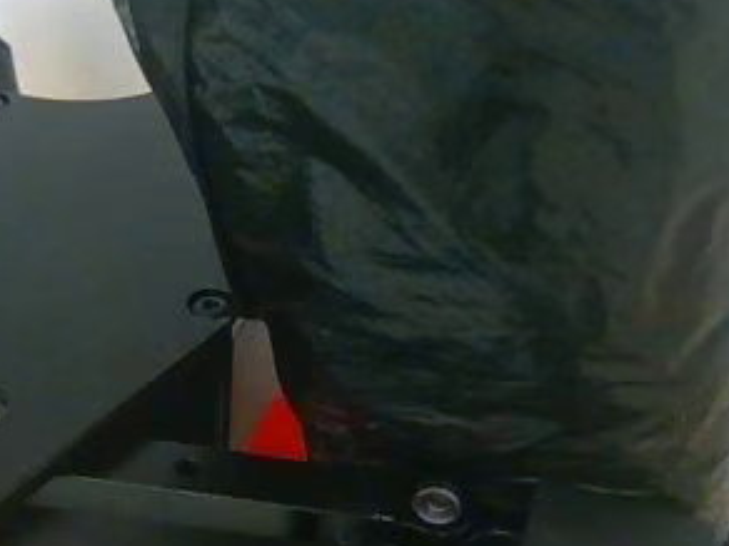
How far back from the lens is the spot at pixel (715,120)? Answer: 0.081 m
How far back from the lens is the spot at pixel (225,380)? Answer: 0.110 m
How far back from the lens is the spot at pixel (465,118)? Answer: 0.082 m
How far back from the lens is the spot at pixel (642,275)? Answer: 0.087 m
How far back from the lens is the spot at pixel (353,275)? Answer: 0.093 m
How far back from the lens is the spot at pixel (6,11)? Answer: 0.462 m
